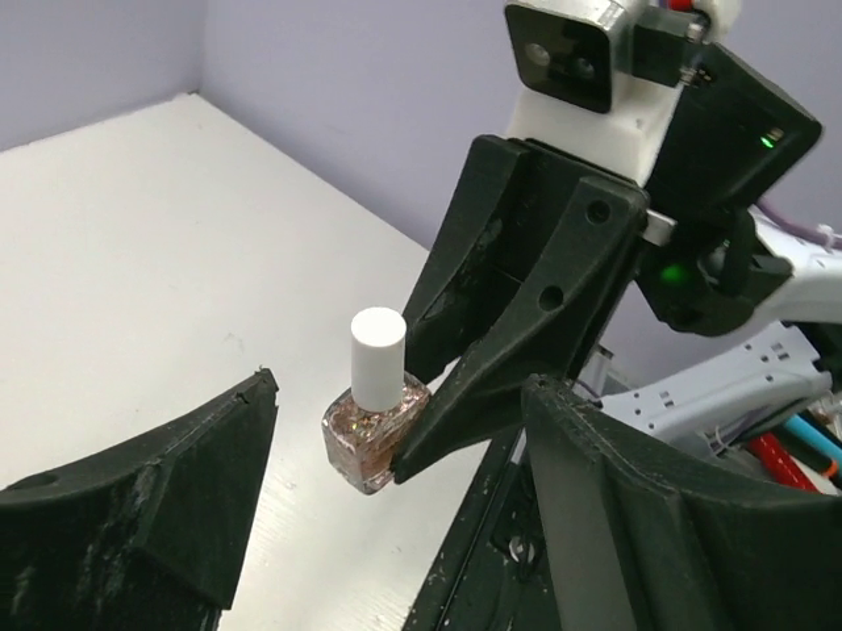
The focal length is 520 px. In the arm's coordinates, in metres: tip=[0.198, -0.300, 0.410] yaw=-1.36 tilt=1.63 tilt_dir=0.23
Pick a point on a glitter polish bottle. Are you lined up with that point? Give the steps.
Glitter polish bottle: at (366, 421)
Where the gripper would land if lowered straight down: (377, 426)
Offset right in the picture ≈ -0.003 m
Offset up in the picture ≈ 0.003 m
Picture right, in the arm's axes = (cos(yaw), sin(yaw)) = (cos(-1.36), sin(-1.36)) = (0.209, -0.978)
Picture up, in the arm's axes = (-sin(yaw), cos(yaw)) = (0.978, 0.209)
Move = offset right × picture right + offset up × picture up = -0.003 × (0.209, -0.978) + 0.003 × (0.978, 0.209) = (0.002, 0.004) m
Target = tip + move = (0.198, -0.300) + (0.002, 0.004) = (0.200, -0.296) m
Distance to move = √(0.002² + 0.004²) = 0.004 m
Lined up (within 0.02 m)? 0.004 < 0.02, so yes
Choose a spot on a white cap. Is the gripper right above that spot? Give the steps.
White cap: at (378, 327)
Where the gripper would land if lowered straight down: (377, 426)
Offset right in the picture ≈ -0.011 m
Offset up in the picture ≈ 0.011 m
Picture right, in the arm's axes = (cos(yaw), sin(yaw)) = (cos(-1.36), sin(-1.36)) = (0.209, -0.978)
Picture up, in the arm's axes = (-sin(yaw), cos(yaw)) = (0.978, 0.209)
Move = offset right × picture right + offset up × picture up = -0.011 × (0.209, -0.978) + 0.011 × (0.978, 0.209) = (0.008, 0.013) m
Target = tip + move = (0.198, -0.300) + (0.008, 0.013) = (0.206, -0.287) m
Distance to move = √(0.008² + 0.013²) = 0.015 m
Lined up (within 0.02 m)? 0.015 < 0.02, so yes
